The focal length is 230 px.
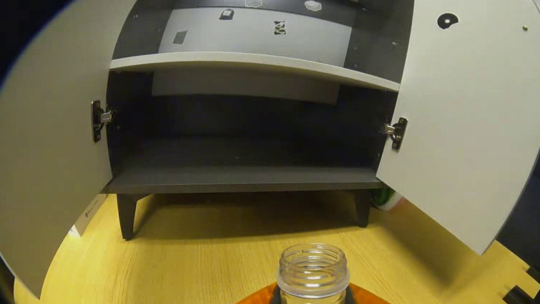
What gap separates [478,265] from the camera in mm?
275

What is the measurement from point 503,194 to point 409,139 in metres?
0.185

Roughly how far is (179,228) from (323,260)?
36.1 centimetres

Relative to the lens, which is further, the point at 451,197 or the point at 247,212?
the point at 247,212

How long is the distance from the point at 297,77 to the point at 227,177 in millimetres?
363

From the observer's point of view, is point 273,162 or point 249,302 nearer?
point 249,302

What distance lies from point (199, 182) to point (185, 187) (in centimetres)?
2.5

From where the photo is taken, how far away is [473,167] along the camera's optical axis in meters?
0.195

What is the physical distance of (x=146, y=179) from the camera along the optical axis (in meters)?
0.335

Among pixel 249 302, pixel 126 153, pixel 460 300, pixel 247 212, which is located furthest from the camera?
pixel 247 212

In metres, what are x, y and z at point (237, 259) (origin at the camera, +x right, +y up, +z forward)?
(-0.059, -0.193, 0.332)

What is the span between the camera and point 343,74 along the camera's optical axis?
0.309 m

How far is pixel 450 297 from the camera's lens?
21.4 cm

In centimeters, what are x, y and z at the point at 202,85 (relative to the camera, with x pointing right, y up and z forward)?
(-17.1, 19.1, 53.7)

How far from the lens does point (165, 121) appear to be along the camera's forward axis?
55.3cm

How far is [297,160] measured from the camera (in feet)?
1.483

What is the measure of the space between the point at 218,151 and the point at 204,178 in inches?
5.18

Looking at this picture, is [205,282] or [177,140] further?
[177,140]

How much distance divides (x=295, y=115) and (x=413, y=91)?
34.5cm

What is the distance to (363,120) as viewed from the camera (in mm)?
463

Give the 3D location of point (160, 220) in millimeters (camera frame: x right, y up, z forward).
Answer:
(-232, -146, 415)

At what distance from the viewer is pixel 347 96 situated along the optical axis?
1.771 ft

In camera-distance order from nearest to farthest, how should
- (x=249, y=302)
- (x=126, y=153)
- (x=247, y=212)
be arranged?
(x=249, y=302) < (x=126, y=153) < (x=247, y=212)
